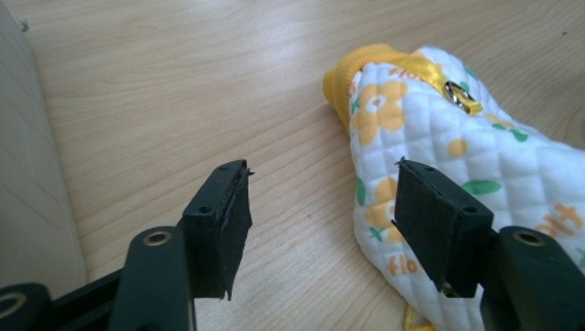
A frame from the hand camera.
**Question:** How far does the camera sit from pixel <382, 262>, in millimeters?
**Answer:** 136 mm

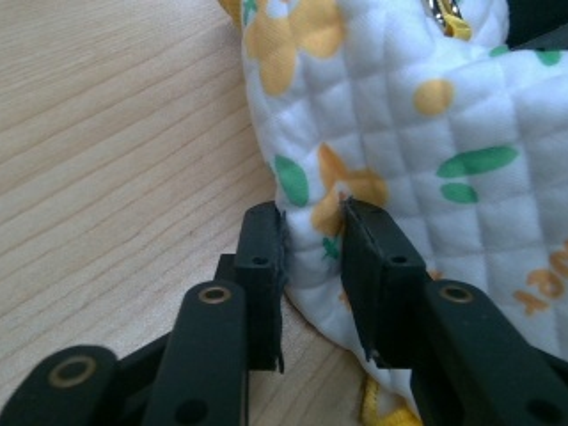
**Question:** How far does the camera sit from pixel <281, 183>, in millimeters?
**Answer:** 91 mm

